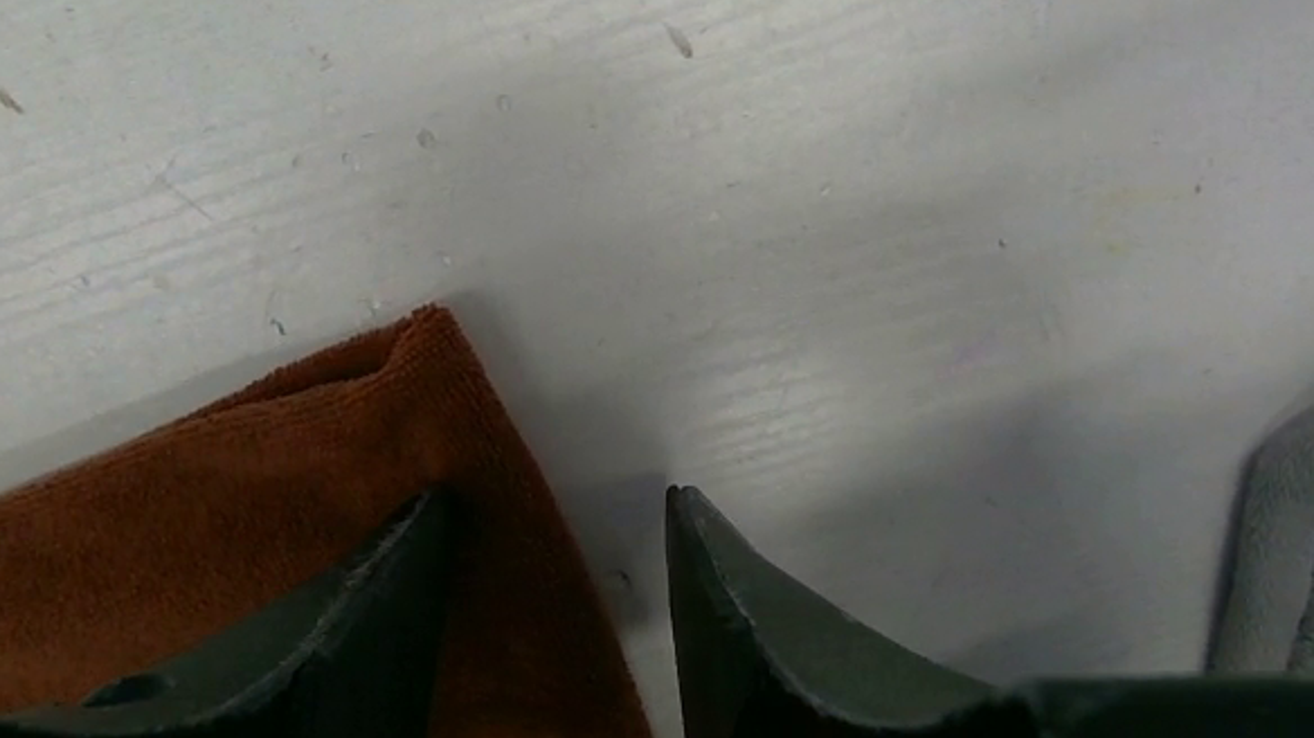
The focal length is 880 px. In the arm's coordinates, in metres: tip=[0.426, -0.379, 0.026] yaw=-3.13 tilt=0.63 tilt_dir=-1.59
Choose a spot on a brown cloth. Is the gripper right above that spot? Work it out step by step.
Brown cloth: at (57, 588)
Spot straight below the gripper: (560, 488)
Offset right in the picture ≈ -0.088 m
Offset up in the picture ≈ -0.017 m
Picture right, in the arm's axes = (cos(yaw), sin(yaw)) = (cos(-3.13), sin(-3.13)) = (-1.000, -0.012)
Picture up, in the arm's axes = (-sin(yaw), cos(yaw)) = (0.012, -1.000)
Move = offset right × picture right + offset up × picture up = -0.088 × (-1.000, -0.012) + (-0.017) × (0.012, -1.000) = (0.088, 0.018) m
New position = tip + move = (0.426, -0.379) + (0.088, 0.018) = (0.514, -0.361) m
Distance to move = √(0.088² + 0.018²) = 0.090 m
Lined up (within 0.02 m)? 0.090 ≥ 0.02, so no
